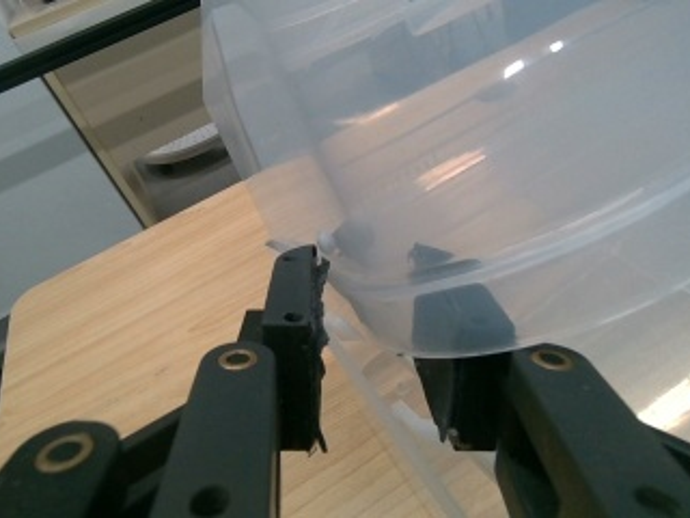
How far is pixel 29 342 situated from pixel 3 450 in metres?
0.11

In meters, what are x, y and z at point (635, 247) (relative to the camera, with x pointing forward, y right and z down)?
(0.073, 0.044, -0.002)

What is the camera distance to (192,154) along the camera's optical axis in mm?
1898

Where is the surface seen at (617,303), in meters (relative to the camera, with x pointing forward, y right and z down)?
(0.076, 0.043, 0.007)

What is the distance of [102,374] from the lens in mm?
353

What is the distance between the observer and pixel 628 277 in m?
0.07

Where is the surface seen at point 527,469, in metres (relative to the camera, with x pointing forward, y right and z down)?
(0.072, 0.027, 0.032)

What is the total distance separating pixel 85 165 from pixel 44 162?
10.1cm

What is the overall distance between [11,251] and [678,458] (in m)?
1.59

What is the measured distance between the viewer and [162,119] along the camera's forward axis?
136.0 cm

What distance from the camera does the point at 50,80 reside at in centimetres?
116.6

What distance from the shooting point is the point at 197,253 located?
438 mm

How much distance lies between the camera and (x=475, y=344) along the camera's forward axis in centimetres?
7.8

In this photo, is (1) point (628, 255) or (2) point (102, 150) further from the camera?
(2) point (102, 150)

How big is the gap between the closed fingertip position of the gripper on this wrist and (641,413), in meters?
0.21

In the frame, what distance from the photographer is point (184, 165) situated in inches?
78.18

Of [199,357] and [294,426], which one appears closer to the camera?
[294,426]

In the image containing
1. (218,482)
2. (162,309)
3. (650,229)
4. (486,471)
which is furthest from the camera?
(162,309)

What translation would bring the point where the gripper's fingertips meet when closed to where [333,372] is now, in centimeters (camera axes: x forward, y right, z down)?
(19.1, -1.1, 6.6)

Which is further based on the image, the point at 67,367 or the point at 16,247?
the point at 16,247

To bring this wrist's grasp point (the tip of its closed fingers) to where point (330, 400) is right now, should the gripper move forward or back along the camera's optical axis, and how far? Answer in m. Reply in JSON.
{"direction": "forward", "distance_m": 0.177}

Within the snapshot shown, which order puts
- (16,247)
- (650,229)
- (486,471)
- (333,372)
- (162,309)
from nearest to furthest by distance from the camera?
(650,229) < (486,471) < (333,372) < (162,309) < (16,247)

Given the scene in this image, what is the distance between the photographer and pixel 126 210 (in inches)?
54.96

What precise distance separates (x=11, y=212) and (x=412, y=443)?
1.40 m

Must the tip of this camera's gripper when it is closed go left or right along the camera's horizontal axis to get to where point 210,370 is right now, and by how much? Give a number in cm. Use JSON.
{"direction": "left", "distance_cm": 2.3}

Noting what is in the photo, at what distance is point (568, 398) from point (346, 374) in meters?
0.24

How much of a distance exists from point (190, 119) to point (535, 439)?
1.50 metres
